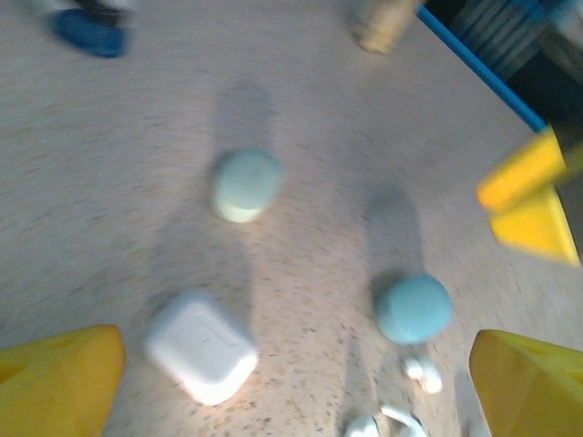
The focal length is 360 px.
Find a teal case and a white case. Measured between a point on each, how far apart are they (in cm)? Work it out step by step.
Teal case: at (414, 308), depth: about 24.6 cm
White case: at (202, 346), depth: about 18.7 cm
Gap across the image: about 13.3 cm
Depth gap = 24.6 - 18.7 = 5.9 cm
Distance = sqrt(gap across the image^2 + depth gap^2) = sqrt(13.3^2 + 5.9^2) = 14.5 cm
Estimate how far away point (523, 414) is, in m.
0.069
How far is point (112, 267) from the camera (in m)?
0.211
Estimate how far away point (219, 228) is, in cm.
25.1
